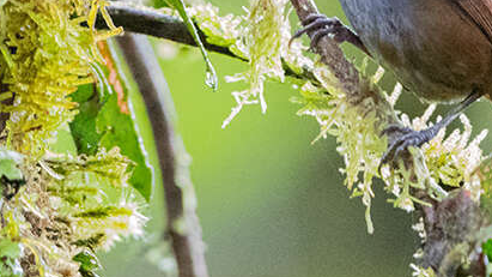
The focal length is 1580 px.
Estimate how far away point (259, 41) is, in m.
0.415
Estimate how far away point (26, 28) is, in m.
0.352
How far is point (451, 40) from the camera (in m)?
0.489
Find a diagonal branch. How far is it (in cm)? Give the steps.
Pixel: (177, 34)
Opposite edges: (105, 10), (316, 78)
Size in the image = √((316 − 105)² + (78 − 10)²) = 222 px
Physical size ≈ 5.7 cm
Distance from the camera = focal length × physical size ÷ size in the image = 1580 × 5.7 ÷ 222 = 40.6 cm
